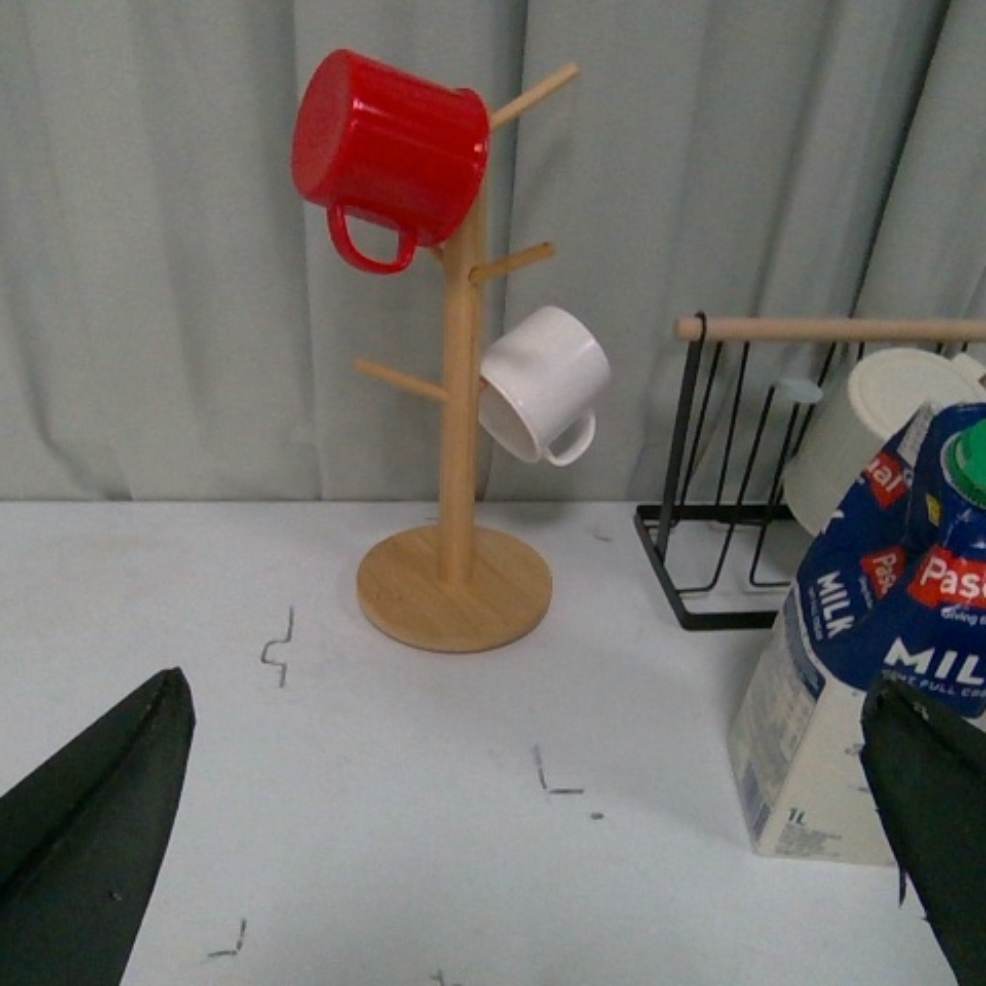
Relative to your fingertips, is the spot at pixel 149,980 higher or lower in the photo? lower
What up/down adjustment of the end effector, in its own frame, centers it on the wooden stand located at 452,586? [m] 0.24 down
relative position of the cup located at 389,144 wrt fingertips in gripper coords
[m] 0.03 to the left; 0.03 up; 0.30 forward
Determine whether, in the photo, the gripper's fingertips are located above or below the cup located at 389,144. below
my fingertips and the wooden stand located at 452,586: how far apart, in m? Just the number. 0.42
